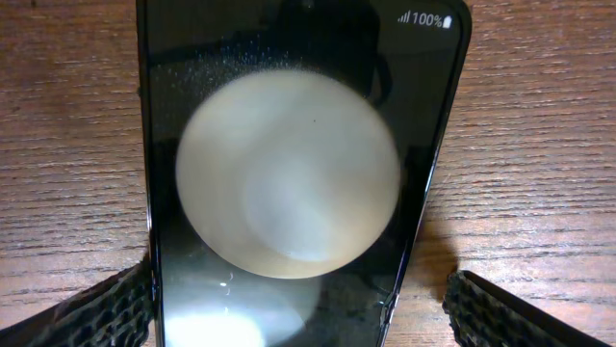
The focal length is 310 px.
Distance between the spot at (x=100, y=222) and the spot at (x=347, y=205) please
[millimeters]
72 mm
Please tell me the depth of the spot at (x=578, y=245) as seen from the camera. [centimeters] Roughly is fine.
9 cm
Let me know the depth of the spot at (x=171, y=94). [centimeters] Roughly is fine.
8 cm
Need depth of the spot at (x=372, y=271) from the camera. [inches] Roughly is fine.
4 in
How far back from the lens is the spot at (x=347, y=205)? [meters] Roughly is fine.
0.09 m
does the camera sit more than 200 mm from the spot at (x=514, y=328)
No
